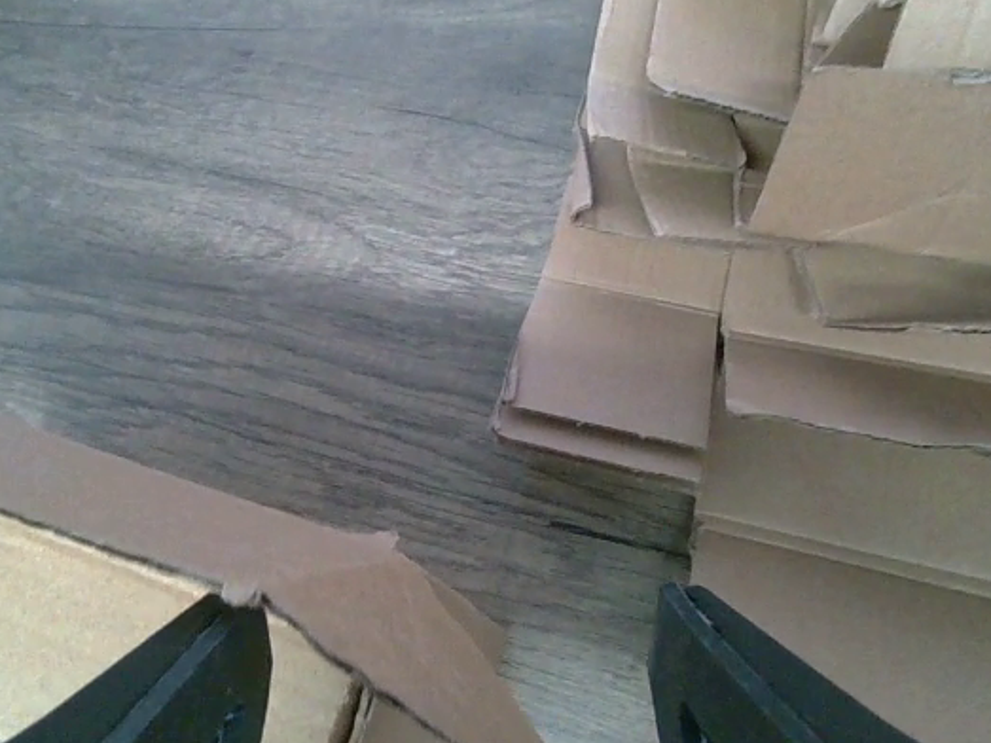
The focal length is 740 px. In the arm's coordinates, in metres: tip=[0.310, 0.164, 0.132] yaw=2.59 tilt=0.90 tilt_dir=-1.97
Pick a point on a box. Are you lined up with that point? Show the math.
Box: at (16, 554)
Spot straight below the gripper: (538, 678)
Offset right in the image: about -0.092 m
Offset up in the image: about 0.017 m
Image right, in the arm's axes = (cos(yaw), sin(yaw)) = (cos(2.59), sin(2.59)) = (-0.852, 0.524)
Image up, in the arm's axes = (-sin(yaw), cos(yaw)) = (-0.524, -0.852)
Move = offset right * image right + offset up * image up = -0.092 * (-0.852, 0.524) + 0.017 * (-0.524, -0.852) = (0.069, -0.063) m
Target = tip + move = (0.310, 0.164) + (0.069, -0.063) = (0.379, 0.101) m
Distance to move = sqrt(0.069^2 + (-0.063)^2) = 0.093 m
Lined up (within 0.02 m)? 0.093 >= 0.02, so no
